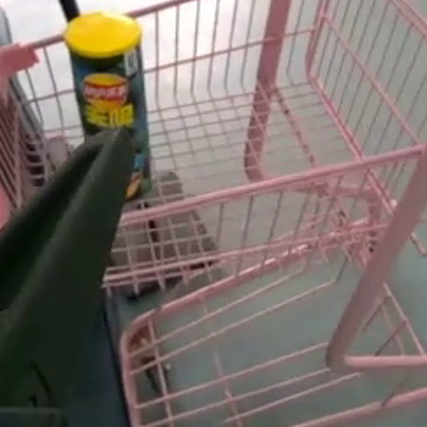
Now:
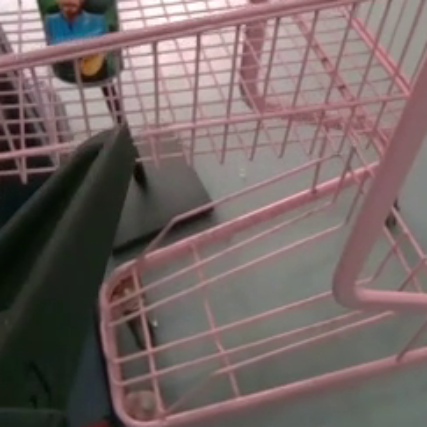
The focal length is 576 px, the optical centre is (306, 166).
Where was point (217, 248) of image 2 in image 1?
[224, 301]
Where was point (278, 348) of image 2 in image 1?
[278, 391]
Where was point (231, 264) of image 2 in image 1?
[235, 311]
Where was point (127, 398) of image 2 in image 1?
out of view
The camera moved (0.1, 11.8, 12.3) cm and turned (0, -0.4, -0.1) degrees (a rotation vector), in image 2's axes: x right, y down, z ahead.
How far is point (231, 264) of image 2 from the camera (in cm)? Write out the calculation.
Same point in image 1: (235, 311)
Lens distortion: small
Without the rotation = (235, 311) rotated by (0, 0.4, 0.1) degrees = (239, 311)
Disparity in y = 311 - 264 = 47 px
Pixels from centre = 311 - 166 = 145 px
Depth = (focal length * move down - pixels from centre * move ahead) / disparity = (576 * 11.8 - 145 * 12.3) / 47 = (6796.8 - 1783.5) / 47 = 5013.3 / 47 = 106.7 cm
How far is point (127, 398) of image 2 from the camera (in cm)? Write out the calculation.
Same point in image 1: out of view, so can't triangulate
Estimated depth: about 81.8 cm
